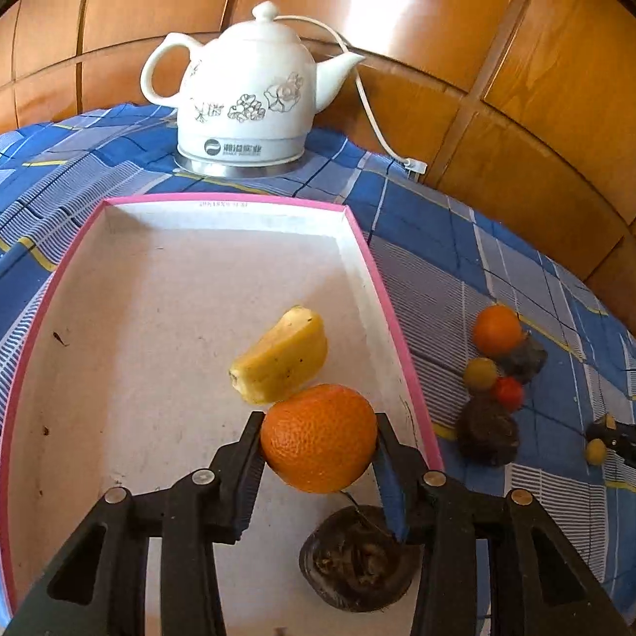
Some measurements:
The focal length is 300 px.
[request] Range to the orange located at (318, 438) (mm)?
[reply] 86 millimetres.
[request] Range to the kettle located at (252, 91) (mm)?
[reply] 188 millimetres.
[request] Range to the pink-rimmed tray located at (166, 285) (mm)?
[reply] 161 millimetres.
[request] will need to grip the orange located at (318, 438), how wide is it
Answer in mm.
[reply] 39 millimetres.
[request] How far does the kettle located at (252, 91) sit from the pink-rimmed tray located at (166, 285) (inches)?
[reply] 7.4 inches.
